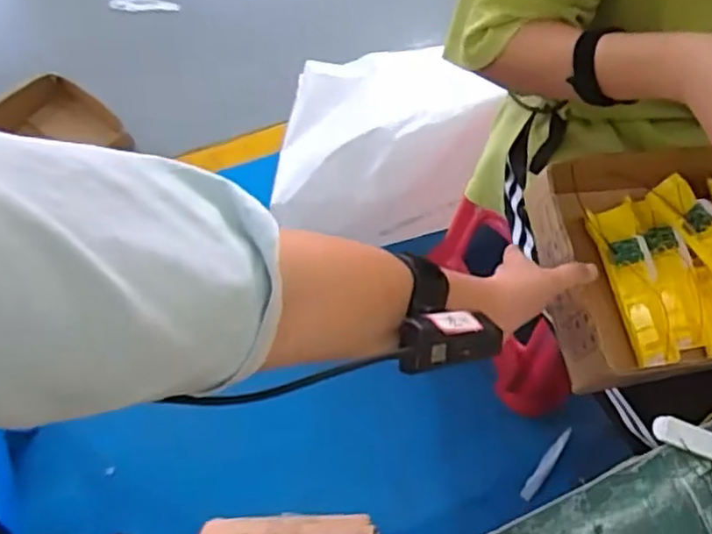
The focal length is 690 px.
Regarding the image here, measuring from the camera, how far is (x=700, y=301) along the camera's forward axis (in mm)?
651

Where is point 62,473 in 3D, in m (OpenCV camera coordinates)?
(-0.476, 0.341, 1.246)

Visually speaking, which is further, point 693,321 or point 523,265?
point 693,321

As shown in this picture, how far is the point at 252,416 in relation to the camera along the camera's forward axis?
1307 millimetres

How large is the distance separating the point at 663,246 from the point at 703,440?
21.5 centimetres

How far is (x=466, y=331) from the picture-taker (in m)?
0.429

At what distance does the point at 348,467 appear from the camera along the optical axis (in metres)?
1.275

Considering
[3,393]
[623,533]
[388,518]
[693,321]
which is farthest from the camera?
[388,518]

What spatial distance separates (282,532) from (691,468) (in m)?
0.491

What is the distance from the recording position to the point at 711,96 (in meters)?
0.446

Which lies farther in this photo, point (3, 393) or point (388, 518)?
point (388, 518)

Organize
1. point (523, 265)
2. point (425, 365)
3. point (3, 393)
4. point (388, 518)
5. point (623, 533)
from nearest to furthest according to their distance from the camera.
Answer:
point (3, 393) < point (425, 365) < point (623, 533) < point (523, 265) < point (388, 518)

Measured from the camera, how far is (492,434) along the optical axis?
1251 mm

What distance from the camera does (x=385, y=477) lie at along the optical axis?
1.261m

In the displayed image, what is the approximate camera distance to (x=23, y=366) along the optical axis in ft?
0.822

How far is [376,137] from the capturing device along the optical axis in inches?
47.13

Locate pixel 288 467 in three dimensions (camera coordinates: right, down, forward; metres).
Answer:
(-0.113, 0.360, 1.282)

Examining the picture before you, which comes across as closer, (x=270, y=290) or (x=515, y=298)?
(x=270, y=290)

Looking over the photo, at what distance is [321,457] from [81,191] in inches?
42.43

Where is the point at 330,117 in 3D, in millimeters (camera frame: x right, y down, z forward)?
(-46, -300, 1402)

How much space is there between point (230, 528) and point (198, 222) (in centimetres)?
61.4

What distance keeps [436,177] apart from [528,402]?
44.1 cm

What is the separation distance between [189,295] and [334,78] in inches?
46.63
